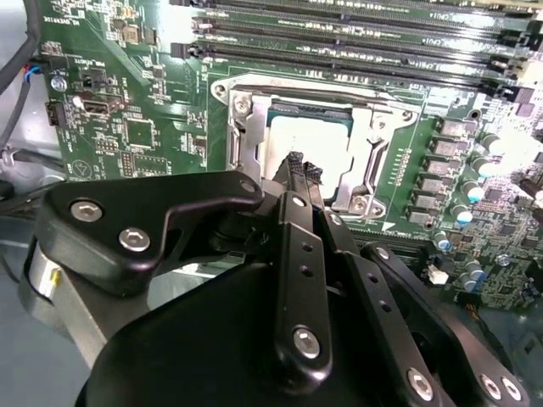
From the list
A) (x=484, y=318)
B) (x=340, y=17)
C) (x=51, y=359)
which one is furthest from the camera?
(x=484, y=318)

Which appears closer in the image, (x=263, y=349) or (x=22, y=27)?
(x=263, y=349)

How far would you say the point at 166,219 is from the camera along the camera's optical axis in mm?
82

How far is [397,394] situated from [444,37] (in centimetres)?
14.7

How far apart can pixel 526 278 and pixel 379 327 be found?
0.625 feet

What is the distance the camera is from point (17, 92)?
0.198 m

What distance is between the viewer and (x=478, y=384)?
0.075 metres

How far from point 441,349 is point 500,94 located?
0.114 metres

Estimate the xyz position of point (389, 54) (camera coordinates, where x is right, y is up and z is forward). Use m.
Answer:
(0.054, 0.067, 0.152)

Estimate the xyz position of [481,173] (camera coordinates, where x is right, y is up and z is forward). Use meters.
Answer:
(0.106, 0.014, 0.168)

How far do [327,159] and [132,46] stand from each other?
113 millimetres

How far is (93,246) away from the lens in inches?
2.61

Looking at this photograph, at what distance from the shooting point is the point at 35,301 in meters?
0.078

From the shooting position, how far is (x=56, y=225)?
0.067 metres

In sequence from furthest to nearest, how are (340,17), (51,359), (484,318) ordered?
1. (484,318)
2. (51,359)
3. (340,17)

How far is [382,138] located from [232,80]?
80 mm

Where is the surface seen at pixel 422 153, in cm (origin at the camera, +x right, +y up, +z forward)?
(7.9, 2.5, 17.5)

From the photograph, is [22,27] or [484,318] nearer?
[22,27]

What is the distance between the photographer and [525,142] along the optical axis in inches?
6.54

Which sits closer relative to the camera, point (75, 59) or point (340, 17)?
point (340, 17)

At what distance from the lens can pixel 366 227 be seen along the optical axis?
0.201m

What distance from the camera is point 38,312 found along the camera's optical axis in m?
0.079

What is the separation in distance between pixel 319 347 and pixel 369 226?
147 millimetres
